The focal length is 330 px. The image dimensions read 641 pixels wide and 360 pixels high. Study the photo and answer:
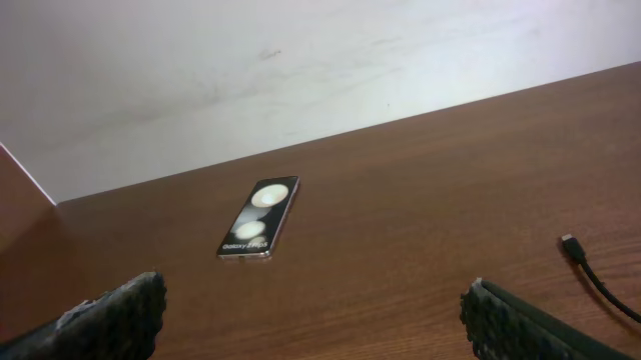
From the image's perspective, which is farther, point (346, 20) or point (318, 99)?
point (318, 99)

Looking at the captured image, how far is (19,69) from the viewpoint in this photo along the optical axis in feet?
1.79

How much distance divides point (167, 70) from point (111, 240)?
0.29 m

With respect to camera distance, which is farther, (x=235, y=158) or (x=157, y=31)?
(x=235, y=158)

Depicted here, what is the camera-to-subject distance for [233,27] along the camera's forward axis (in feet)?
1.73

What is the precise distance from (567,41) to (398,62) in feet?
0.98

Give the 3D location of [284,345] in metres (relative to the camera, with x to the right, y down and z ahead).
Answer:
(-0.031, 0.140, 0.275)

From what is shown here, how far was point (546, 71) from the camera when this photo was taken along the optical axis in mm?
586

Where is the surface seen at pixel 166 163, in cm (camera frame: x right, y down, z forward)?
(-30.4, -3.4, 63.9)

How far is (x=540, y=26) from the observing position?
0.55 metres

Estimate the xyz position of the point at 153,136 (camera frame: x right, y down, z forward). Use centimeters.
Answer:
(-31.5, -8.3, 61.0)

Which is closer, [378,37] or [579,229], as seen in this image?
[579,229]

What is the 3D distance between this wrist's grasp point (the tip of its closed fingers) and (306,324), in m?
0.21

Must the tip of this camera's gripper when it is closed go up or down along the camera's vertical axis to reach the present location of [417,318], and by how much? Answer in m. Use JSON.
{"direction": "down", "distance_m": 0.080}

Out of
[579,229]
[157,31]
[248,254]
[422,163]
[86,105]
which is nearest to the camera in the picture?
[579,229]

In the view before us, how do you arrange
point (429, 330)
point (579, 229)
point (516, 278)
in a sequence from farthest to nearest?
point (579, 229)
point (516, 278)
point (429, 330)

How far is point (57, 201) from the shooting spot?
0.67 m

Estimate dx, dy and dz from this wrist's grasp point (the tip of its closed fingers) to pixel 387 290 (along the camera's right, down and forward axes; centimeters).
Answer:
(6.1, 6.7, 20.2)

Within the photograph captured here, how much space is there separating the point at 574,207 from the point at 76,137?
777mm

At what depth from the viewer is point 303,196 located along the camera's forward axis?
1.539 feet

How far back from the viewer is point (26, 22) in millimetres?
513

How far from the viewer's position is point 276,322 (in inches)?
11.70

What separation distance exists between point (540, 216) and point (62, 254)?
0.65 meters

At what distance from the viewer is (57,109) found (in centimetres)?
57.8

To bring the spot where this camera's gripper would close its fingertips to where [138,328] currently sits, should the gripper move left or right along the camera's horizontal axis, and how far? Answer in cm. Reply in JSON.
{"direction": "left", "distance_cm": 4.6}

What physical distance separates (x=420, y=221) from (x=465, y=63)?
358 millimetres

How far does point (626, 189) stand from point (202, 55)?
1.964 feet
